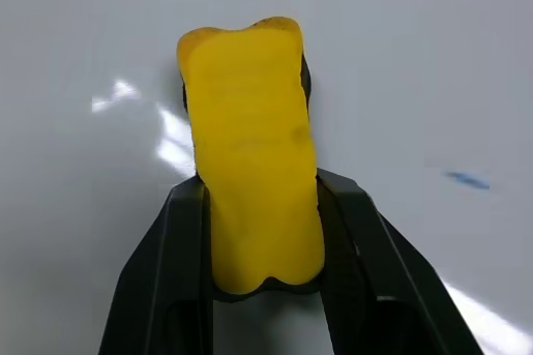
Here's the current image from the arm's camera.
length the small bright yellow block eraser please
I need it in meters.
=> Approx. 0.062 m
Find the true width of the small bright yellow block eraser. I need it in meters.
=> Approx. 0.028 m
